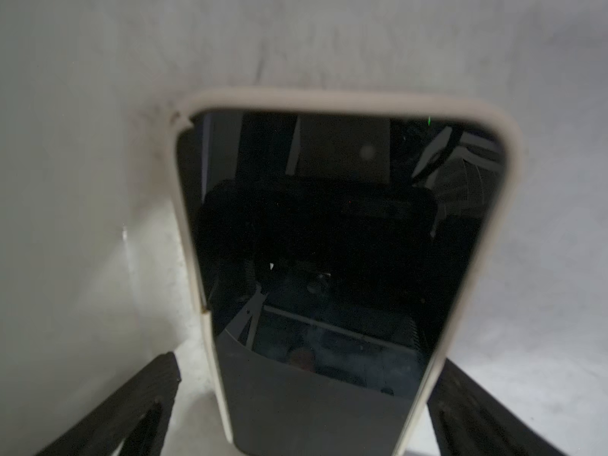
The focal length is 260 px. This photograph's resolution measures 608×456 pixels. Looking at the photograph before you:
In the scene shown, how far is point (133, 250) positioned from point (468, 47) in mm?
112

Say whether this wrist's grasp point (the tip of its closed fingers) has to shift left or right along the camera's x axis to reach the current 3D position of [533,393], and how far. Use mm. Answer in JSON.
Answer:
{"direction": "right", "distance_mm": 87}

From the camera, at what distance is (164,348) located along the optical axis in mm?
117

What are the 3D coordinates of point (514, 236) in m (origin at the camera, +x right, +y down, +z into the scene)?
(0.057, 0.002, 0.069)

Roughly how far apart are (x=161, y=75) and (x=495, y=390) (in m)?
0.148

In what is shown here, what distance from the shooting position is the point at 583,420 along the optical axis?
10.1 cm

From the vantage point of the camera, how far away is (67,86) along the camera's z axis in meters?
0.068

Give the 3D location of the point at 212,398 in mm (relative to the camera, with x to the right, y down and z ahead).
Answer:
(-46, 80, 130)

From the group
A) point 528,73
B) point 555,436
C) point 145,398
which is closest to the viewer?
point 528,73

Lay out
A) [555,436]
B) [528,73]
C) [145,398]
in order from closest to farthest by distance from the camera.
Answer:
1. [528,73]
2. [145,398]
3. [555,436]

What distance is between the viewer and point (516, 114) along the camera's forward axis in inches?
2.19

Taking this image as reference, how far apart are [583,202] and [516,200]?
0.015 m

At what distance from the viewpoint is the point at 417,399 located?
0.303ft

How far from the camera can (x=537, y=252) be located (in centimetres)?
7.0

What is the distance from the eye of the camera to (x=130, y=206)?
84 millimetres

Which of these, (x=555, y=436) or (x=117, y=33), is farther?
(x=555, y=436)

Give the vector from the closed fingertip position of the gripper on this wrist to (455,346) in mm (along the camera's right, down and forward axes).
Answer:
(53, -10, -5)

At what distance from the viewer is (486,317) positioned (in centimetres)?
8.3

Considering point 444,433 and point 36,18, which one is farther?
point 444,433

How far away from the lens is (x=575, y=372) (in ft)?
0.293

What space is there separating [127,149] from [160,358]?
0.063 meters

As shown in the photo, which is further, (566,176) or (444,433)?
(444,433)

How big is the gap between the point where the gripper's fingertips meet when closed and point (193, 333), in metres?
0.049

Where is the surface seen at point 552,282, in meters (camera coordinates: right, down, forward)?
(0.072, 0.015, 0.074)

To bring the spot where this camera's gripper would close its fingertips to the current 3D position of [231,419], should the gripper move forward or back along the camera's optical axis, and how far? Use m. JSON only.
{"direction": "forward", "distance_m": 0.021}

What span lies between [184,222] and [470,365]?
0.360 feet

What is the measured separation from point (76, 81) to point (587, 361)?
175 mm
